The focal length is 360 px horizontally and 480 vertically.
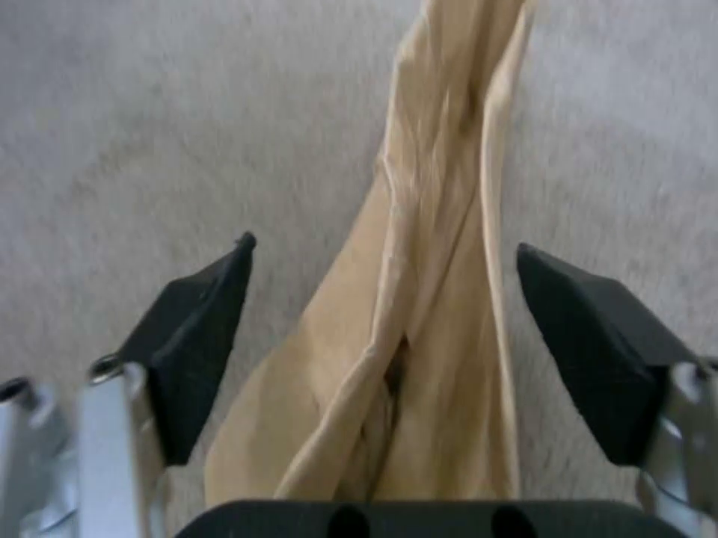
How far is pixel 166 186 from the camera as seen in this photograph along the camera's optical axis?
20.5cm

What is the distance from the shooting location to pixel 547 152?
0.670ft

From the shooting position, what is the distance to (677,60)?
232 mm

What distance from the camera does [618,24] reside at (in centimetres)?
24.9

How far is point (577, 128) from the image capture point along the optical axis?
0.211 m

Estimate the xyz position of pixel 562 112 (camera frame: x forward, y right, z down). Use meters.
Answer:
(0.216, 0.120, -0.071)

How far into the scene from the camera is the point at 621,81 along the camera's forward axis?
226 millimetres

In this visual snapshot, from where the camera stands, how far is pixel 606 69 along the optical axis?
0.756 ft

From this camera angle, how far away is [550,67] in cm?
23.2

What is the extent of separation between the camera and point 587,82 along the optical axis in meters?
0.226
